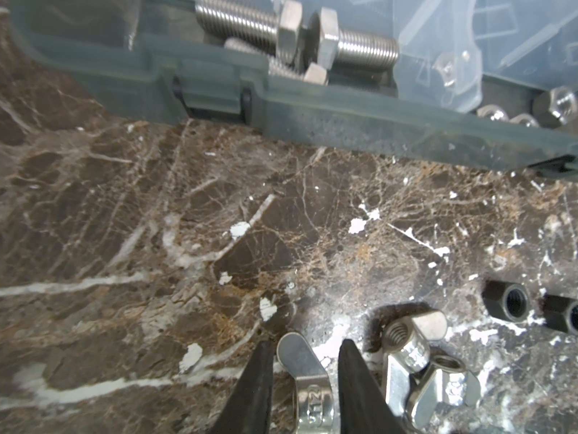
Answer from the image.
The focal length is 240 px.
Q: Which is nearer to us in this shot, the table near x=186, y=225 or the box near x=336, y=116? Answer in a sentence.
A: The box is nearer.
Q: depth from camera for the wing nut near x=301, y=371
In cm, please. Answer in a sentence.
A: That's 11.6cm.
Q: Depth of point x=196, y=200 from the viewer? In cm, please. Answer in a sentence.
A: The camera is 12.3cm from point x=196, y=200.
Q: For this image, is the camera closer to point x=119, y=378 or not, when compared with point x=480, y=161? (Y/N)
A: Y
Q: Depth to point x=452, y=402, please. In cm, please. Tell me briefly.
A: 11.7cm or so.
Q: Please report the distance between the lens and point x=110, y=97. In cm, please. Answer in a sentence.
A: The camera is 9.7cm from point x=110, y=97.
